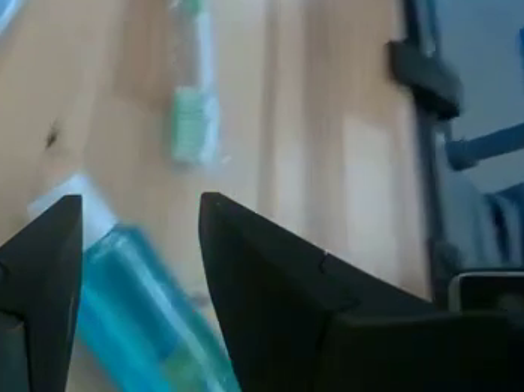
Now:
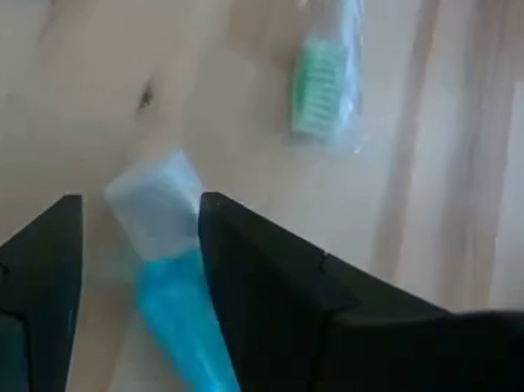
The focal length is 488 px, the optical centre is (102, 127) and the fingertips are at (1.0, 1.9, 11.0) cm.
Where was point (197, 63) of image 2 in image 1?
[91, 109]
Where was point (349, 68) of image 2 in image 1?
[210, 106]
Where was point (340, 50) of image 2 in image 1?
[202, 93]
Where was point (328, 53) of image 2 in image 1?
[193, 97]
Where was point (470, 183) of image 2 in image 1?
[322, 191]
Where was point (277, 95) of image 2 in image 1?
[156, 132]
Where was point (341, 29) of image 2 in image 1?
[202, 77]
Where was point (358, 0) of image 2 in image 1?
[213, 56]
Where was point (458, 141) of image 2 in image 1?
[307, 160]
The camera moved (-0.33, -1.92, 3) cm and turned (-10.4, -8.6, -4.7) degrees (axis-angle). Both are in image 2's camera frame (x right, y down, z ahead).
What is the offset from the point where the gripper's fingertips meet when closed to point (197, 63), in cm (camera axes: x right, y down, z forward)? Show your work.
In image 1: (91, 109)
Lens distortion: small
With the camera's turn undone = (91, 109) rotated by (10.4, 8.6, 4.7) degrees = (171, 20)
Parallax in y = 20 - 63 = -43 px
Pixels from centre = 20 - 127 = -107 px
Depth = (focal length * move down - pixels from centre * move ahead) / parallax = (488 * (-1.92) - (-107) * 3) / (-43) = (-936.96 - (-321)) / (-43) = -615.96 / (-43) = 14.3 cm
Right of the camera = (x - centre x) * depth / focal length = (197 - 102) * 14.3 / 488 = 2.8 cm
Down from the camera = (y - centre y) * depth / focal length = (63 - 127) * 14.3 / 488 = -1.9 cm
From the fingertips = (right, down, depth) - fingertips = (2.8, -1.9, 14.3) - (1.0, 1.9, 11.0) = (1.8, -3.8, 3.3) cm
Between the fingers? no
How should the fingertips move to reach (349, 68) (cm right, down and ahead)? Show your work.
In image 1: (210, 106)
Lens distortion: small
With the camera's turn undone = (210, 106) rotated by (10.4, 8.6, 4.7) degrees = (299, 25)
Parallax in x = 299 - 349 = -50 px
Pixels from centre = 299 - 102 = 197 px
Depth = (focal length * move right - pixels from centre * move ahead) / parallax = (488 * (-0.33) - 197 * 3) / (-50) = (-161.04 - 591) / (-50) = -752.04 / (-50) = 15.0 cm
Right of the camera = (x - centre x) * depth / focal length = (349 - 102) * 15.0 / 488 = 7.6 cm
Down from the camera = (y - centre y) * depth / focal length = (68 - 127) * 15.0 / 488 = -1.8 cm
From the fingertips = (right, down, depth) - fingertips = (7.6, -1.8, 15.0) - (1.0, 1.9, 11.0) = (6.6, -3.7, 4.0) cm
Between the fingers? no
